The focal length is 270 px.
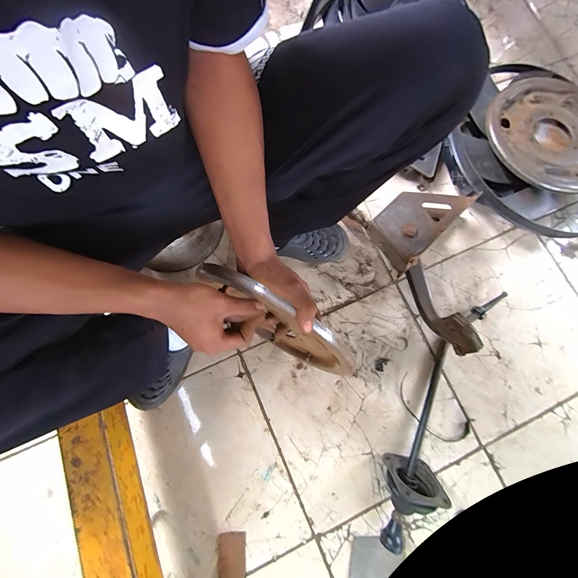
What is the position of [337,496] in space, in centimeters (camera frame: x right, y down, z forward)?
(9.9, 42.3, 55.5)

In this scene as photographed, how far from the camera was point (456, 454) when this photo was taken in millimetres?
570

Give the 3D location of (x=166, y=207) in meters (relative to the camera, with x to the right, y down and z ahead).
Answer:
(-0.168, -0.111, 0.375)

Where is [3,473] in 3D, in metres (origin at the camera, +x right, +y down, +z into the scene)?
(-0.579, 0.373, 0.552)

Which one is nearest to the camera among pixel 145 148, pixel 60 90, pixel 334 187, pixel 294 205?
pixel 60 90

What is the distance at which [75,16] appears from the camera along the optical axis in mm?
163

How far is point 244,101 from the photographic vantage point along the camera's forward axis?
30.8 centimetres

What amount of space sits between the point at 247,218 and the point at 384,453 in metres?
0.55

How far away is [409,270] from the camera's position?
598mm

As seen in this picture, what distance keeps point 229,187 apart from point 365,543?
0.69m

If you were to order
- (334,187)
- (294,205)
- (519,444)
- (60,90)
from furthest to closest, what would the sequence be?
(519,444) > (294,205) > (334,187) > (60,90)

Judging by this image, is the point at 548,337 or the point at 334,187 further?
the point at 548,337

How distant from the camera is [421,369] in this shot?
0.61m

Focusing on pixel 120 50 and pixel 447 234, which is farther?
pixel 447 234

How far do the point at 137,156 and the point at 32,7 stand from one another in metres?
0.13

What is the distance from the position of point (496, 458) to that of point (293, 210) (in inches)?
25.53

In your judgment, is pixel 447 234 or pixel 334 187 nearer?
pixel 334 187

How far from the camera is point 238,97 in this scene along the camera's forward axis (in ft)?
1.00

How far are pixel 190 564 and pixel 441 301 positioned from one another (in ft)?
2.48

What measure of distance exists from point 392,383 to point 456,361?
15.3 centimetres

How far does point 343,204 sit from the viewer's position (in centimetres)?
43.9

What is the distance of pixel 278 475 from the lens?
567 mm

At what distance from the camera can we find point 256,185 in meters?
0.33
